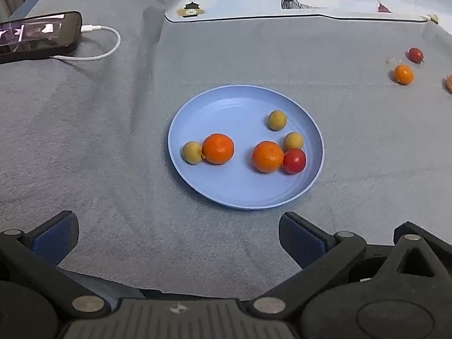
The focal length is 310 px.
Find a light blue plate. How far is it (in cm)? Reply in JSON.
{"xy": [231, 107], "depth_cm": 43.5}
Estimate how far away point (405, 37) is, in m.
0.534
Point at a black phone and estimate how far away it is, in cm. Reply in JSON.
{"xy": [16, 39], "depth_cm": 30.2}
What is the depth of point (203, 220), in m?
0.336
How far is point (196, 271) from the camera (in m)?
0.302
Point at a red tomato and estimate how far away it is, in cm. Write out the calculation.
Pixel: (293, 160)
Endpoints: (292, 174), (297, 148)
Size in pixels = √((297 − 292)² + (174 − 148)²) = 26 px
Actual size ≈ 3.1 cm
Distance = focal length × actual size ÷ size in pixels = 310 × 3.1 ÷ 26 = 37.0 cm
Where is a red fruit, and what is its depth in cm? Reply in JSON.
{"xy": [415, 54], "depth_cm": 48.5}
